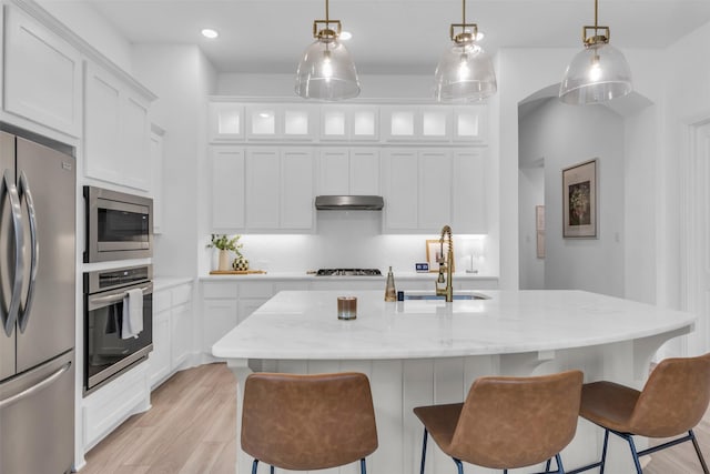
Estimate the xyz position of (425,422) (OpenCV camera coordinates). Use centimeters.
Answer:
(26, 67, 146)

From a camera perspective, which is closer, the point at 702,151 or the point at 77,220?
the point at 77,220

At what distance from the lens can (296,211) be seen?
448cm

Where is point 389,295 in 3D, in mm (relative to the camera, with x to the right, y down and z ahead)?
(197, 331, 2275)

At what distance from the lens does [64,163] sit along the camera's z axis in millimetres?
2051

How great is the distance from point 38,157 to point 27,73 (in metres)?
0.40

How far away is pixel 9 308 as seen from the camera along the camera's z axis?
1640mm

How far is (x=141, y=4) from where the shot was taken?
3.41 meters

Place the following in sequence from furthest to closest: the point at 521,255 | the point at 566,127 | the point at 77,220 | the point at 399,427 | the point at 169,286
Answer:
the point at 521,255, the point at 566,127, the point at 169,286, the point at 77,220, the point at 399,427

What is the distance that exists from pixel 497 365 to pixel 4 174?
2.17 metres

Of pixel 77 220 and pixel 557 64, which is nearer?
pixel 77 220

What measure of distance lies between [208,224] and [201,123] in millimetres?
1065

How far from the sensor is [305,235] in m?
4.81

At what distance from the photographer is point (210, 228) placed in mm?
4426

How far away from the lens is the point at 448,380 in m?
1.70

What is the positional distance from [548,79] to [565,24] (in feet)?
1.81

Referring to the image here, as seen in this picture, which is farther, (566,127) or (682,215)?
(566,127)

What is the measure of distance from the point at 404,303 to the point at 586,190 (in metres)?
3.85

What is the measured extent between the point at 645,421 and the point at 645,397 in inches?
3.3

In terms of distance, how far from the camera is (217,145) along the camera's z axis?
443cm

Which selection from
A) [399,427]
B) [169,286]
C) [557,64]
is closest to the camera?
[399,427]

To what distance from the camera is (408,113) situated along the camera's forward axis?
180 inches

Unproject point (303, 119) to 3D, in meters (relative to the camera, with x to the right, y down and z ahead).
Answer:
(-0.58, -1.31, 4.51)
